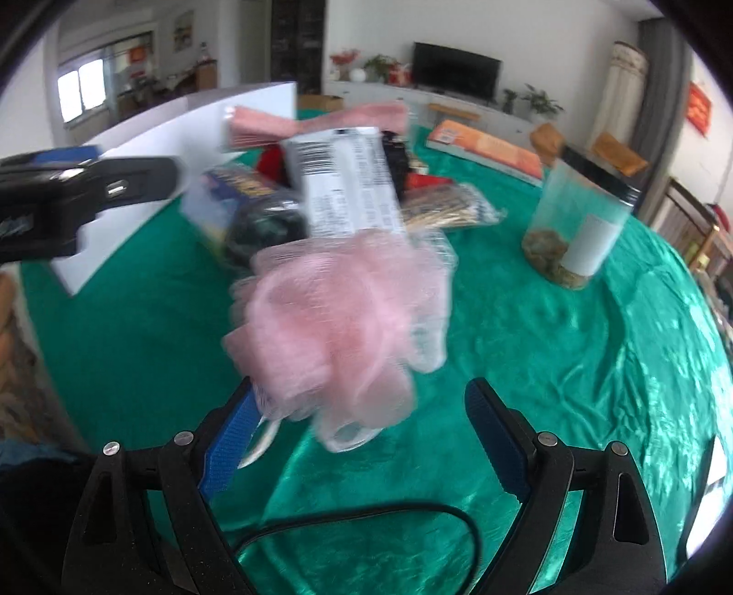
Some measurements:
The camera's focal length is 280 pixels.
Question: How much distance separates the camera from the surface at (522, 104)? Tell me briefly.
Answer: About 188.4 cm from the camera.

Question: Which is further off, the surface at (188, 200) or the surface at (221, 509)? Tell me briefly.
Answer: The surface at (188, 200) lies farther out.

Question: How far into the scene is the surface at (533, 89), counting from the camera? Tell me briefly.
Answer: Maybe 171.9 cm.

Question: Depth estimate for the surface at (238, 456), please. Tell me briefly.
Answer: 7.8 cm, roughly.

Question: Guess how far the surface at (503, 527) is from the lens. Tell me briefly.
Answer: Maybe 9.8 cm.

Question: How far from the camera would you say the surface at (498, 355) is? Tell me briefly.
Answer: The camera is 16.9 cm from the surface at (498, 355).

